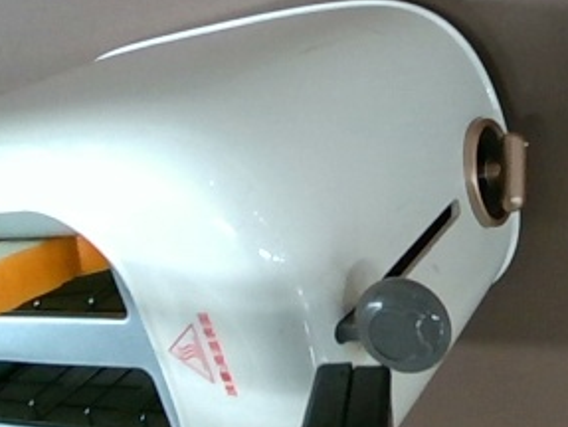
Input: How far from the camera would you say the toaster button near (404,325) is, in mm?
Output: 182 mm
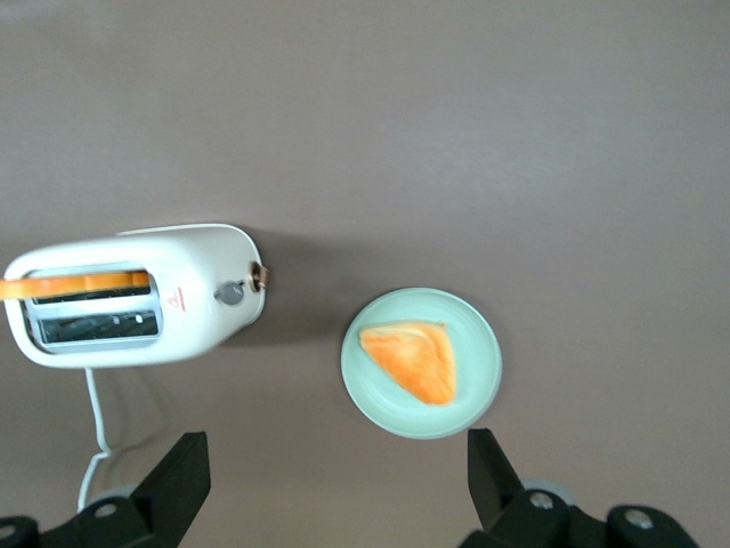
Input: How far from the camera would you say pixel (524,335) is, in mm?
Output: 564 mm
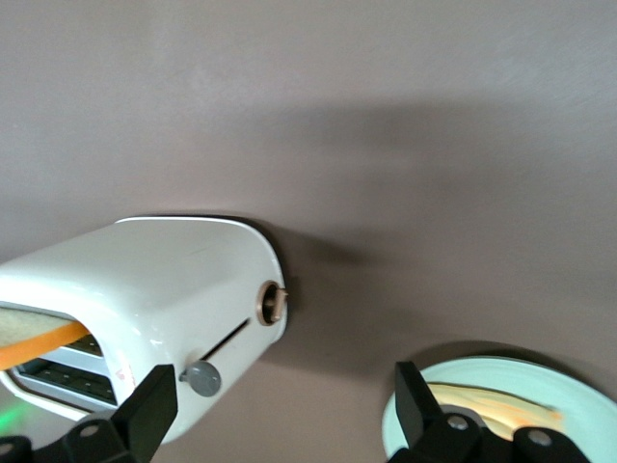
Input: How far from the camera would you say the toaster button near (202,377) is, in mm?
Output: 230 mm
